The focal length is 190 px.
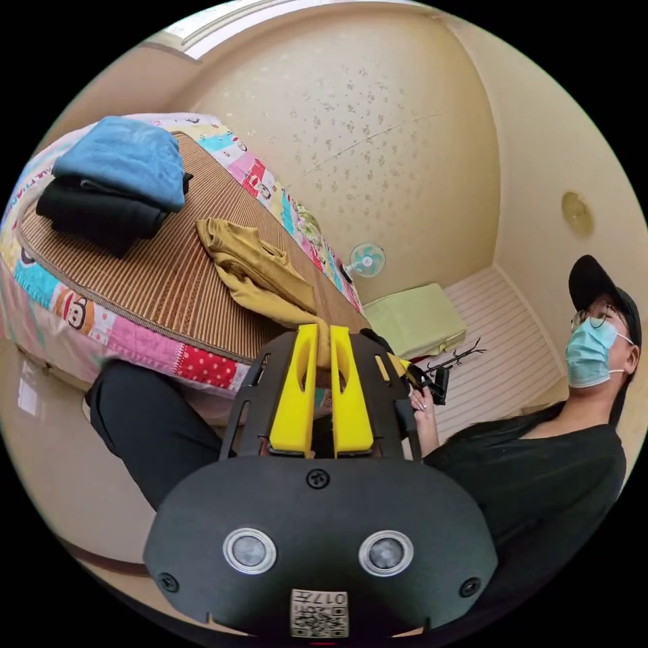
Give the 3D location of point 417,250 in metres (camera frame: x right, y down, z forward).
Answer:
(1.073, -0.942, 2.012)

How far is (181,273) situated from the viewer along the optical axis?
0.286 m

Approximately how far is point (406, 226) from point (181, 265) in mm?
2065

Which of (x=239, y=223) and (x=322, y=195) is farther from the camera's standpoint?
(x=322, y=195)

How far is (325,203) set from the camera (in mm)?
1461

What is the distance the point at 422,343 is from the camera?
7.273 feet

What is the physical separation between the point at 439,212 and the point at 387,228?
65.1 centimetres

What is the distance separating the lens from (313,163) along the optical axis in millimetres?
1168

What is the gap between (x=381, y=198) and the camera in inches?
58.15

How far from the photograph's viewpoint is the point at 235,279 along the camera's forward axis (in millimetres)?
367

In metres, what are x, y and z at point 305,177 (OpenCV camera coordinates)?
(-0.180, -1.236, 1.255)

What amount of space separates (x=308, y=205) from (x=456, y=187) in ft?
5.145

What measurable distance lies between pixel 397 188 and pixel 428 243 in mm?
816

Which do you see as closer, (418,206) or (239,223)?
(239,223)

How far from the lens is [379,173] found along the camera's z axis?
4.191ft

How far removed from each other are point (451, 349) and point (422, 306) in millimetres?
747

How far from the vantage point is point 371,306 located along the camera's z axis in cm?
261.9

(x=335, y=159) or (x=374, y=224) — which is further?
(x=374, y=224)

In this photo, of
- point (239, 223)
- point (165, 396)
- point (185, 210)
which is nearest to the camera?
point (165, 396)

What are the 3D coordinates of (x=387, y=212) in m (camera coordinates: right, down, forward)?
(0.586, -1.136, 1.597)

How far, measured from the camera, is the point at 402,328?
92.56 inches

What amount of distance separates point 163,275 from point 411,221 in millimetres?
2129

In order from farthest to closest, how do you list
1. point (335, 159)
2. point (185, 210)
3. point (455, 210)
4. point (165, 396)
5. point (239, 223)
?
point (455, 210) → point (335, 159) → point (239, 223) → point (185, 210) → point (165, 396)
